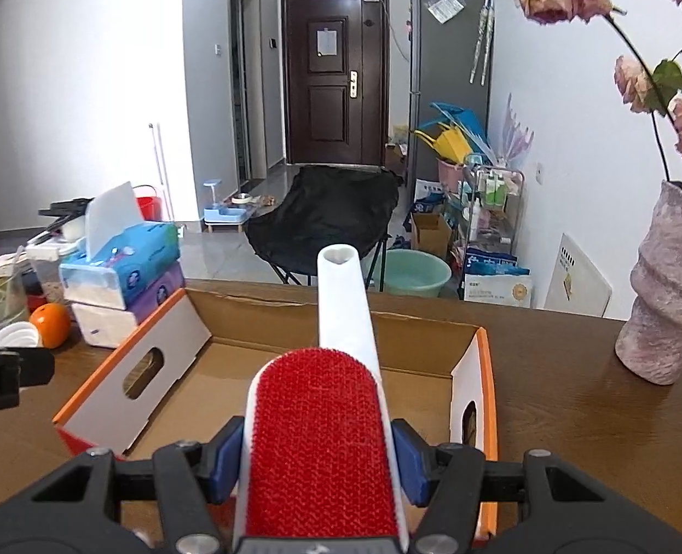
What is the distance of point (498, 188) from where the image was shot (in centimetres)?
173.2

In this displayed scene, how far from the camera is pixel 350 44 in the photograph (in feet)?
13.223

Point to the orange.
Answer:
[51, 324]

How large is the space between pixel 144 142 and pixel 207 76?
0.674 m

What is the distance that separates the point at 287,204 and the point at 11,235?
3.241m

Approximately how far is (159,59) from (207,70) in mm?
445

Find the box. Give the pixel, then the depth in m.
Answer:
(187,318), 0.432 m

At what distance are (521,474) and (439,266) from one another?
6.429 feet

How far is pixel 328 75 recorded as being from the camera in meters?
4.229

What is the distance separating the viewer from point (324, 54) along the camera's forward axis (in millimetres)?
4115

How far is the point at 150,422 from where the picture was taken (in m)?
0.345

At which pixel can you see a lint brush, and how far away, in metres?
(321, 444), 0.113 metres

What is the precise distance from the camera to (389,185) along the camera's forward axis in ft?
5.278

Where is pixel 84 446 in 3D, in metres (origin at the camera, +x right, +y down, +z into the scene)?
(-0.194, 0.123, 0.242)

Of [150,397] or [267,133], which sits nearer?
[150,397]

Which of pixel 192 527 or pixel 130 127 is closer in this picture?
pixel 192 527

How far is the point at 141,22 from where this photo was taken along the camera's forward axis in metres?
2.113

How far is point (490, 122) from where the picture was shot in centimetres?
250.8

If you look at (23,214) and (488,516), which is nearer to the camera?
(488,516)

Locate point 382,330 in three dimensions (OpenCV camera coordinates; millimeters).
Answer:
(42, 53, 407)
